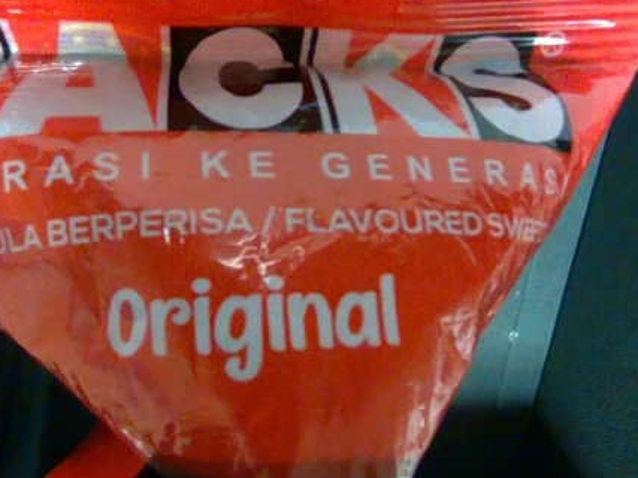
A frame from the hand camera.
* **point (529, 421) depth value:** 0.216 meters
* **real distance point (529, 421) to point (526, 418):** 0.002 meters
* **direct distance point (522, 378)–point (613, 127):** 0.103 meters
